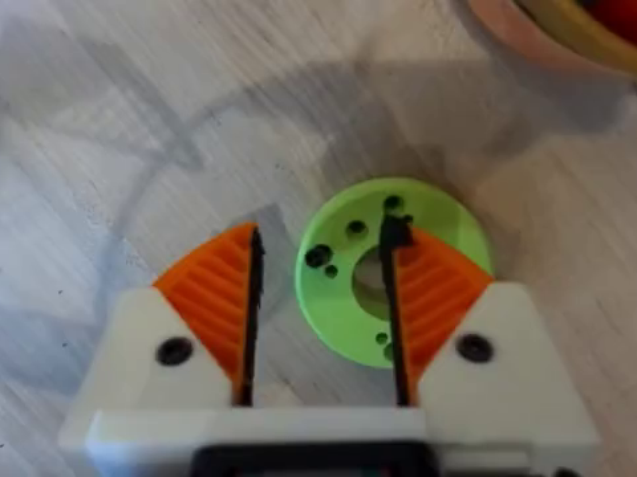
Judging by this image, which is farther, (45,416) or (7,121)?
(45,416)

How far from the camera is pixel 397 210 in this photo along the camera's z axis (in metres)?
0.22

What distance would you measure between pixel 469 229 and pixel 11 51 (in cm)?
22.6

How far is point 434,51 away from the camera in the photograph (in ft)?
0.72

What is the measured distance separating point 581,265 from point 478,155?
7.5 centimetres

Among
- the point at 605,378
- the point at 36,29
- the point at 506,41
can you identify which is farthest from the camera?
the point at 605,378

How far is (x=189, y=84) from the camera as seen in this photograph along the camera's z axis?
0.22 metres

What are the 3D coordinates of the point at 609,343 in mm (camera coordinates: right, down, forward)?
(146, 53, 245)

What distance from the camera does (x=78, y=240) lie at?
23.9 cm

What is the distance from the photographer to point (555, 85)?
0.728 ft

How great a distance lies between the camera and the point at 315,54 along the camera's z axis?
8.68 inches

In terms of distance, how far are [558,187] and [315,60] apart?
12.9cm

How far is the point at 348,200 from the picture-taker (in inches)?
8.53

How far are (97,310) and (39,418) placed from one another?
0.07 meters

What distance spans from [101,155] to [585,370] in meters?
0.26

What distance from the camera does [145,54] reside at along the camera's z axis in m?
0.22

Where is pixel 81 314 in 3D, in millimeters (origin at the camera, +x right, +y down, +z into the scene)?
(-121, 39, 247)

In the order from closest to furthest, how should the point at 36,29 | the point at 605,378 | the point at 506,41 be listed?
the point at 506,41 < the point at 36,29 < the point at 605,378

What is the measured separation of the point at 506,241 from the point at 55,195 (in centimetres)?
22.0

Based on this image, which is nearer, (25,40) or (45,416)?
(25,40)

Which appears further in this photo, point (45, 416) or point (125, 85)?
point (45, 416)

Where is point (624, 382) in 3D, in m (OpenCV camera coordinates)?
(0.155, 0.073, 0.249)

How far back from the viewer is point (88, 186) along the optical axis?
0.23m
